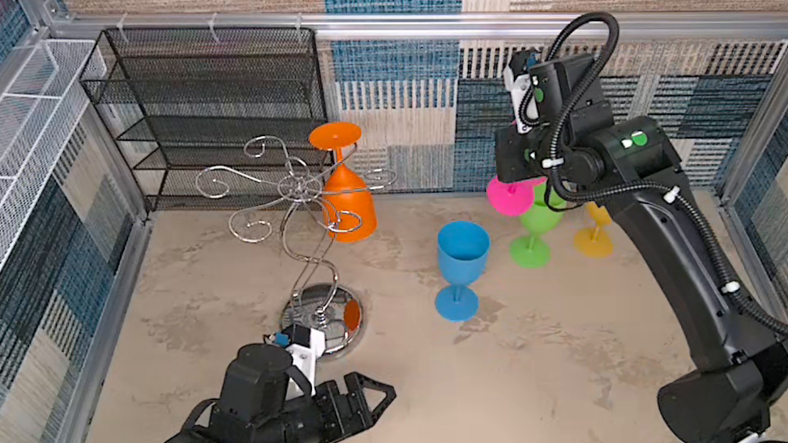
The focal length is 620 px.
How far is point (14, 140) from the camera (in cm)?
83.2
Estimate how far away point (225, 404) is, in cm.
60.3
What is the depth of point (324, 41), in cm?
102.3
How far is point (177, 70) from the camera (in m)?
1.04
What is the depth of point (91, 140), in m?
1.09
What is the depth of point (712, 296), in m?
0.53
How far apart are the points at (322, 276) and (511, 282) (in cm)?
36.3
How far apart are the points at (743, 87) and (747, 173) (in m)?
0.20
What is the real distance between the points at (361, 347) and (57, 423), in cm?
49.3
